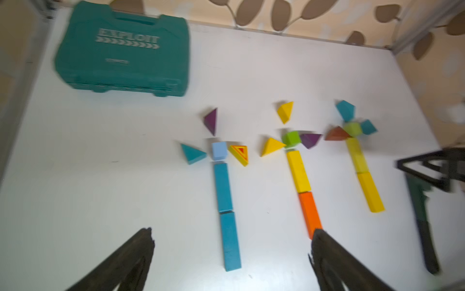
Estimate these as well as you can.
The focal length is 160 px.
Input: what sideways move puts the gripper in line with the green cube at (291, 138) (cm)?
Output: Right by 14.1 cm
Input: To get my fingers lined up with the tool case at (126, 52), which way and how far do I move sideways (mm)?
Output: Left by 221 mm
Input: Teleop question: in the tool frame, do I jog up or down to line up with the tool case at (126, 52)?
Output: Up
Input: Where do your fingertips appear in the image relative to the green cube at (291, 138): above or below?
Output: Below
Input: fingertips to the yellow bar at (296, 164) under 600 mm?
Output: Yes
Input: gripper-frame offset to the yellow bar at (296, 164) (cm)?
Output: Right by 15.1 cm, down by 12.2 cm, forward by 25.9 cm
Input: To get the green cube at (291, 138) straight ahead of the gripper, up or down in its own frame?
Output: Down
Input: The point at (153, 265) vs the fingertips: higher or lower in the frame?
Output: Lower
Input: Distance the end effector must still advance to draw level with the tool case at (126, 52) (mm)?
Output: About 323 mm
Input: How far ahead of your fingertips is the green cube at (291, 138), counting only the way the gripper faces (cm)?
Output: About 28.6 cm
